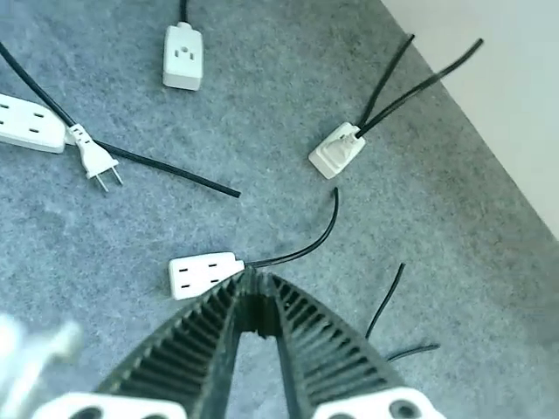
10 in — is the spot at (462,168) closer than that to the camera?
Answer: no
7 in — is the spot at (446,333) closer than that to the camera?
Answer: no
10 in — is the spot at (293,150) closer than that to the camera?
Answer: no
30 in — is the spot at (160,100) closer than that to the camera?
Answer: yes
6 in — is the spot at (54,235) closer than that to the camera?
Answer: no
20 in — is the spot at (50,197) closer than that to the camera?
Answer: yes
